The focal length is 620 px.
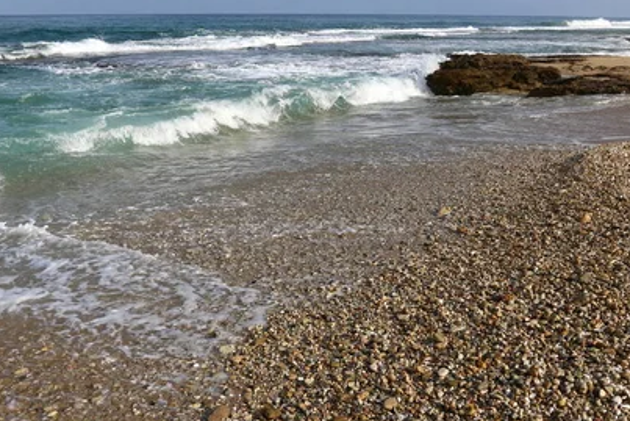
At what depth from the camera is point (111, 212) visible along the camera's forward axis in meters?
8.09

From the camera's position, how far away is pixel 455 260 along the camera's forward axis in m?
6.21

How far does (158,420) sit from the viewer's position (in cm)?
394

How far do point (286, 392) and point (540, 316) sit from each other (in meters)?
2.17

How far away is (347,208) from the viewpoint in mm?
8076

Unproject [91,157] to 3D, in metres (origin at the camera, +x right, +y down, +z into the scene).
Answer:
(-4.00, -0.95, 11.19)

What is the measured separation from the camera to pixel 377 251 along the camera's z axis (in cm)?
661

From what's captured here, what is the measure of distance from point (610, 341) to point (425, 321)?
4.43 feet

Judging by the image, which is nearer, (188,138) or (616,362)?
(616,362)

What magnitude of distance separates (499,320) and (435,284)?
0.86m

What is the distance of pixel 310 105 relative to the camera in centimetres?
1707

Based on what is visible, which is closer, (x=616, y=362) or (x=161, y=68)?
(x=616, y=362)

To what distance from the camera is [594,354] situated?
437cm

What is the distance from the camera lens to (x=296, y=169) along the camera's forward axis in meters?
10.3

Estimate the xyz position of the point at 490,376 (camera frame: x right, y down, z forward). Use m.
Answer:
(1.19, 1.12, 4.18)

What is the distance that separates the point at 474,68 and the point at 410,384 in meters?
19.2

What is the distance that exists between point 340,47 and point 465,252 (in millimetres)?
35419

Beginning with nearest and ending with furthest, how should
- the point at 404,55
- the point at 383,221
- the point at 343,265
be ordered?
the point at 343,265
the point at 383,221
the point at 404,55

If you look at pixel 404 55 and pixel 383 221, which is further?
pixel 404 55

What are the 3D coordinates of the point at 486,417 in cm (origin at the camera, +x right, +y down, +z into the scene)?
(106, 127, 379)

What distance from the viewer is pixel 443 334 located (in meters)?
4.79

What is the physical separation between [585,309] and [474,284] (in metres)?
0.96

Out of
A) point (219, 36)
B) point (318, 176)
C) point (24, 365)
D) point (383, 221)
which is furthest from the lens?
point (219, 36)
